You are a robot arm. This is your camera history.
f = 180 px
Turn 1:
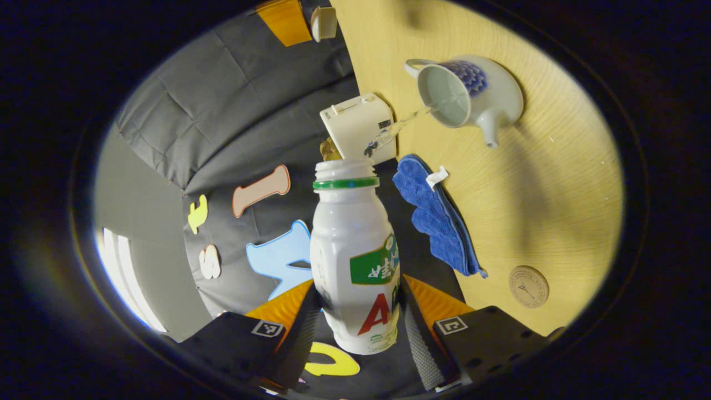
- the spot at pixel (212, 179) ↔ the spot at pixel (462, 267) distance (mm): 1155
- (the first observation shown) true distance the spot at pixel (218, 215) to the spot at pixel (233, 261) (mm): 275
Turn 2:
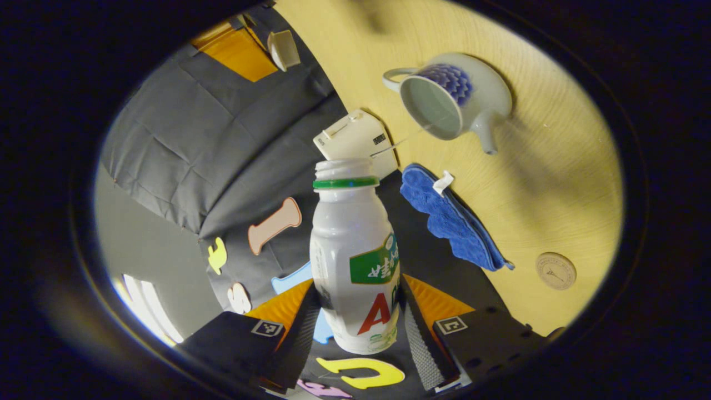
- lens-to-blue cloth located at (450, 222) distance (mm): 360
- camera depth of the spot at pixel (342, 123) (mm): 409
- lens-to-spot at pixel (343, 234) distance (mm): 89
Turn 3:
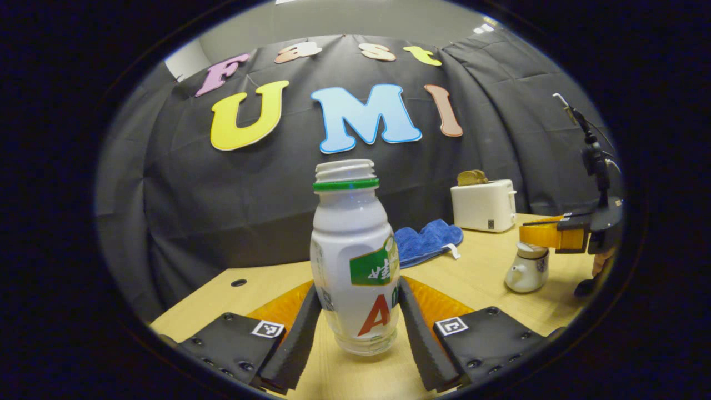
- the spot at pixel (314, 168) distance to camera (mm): 527
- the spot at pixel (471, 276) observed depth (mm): 273
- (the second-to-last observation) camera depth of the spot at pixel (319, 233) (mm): 95
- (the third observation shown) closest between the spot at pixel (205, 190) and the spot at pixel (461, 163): spot at pixel (205, 190)
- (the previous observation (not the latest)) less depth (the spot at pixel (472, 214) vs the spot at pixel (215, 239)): spot at pixel (472, 214)
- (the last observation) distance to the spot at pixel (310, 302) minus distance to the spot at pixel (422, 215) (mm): -499
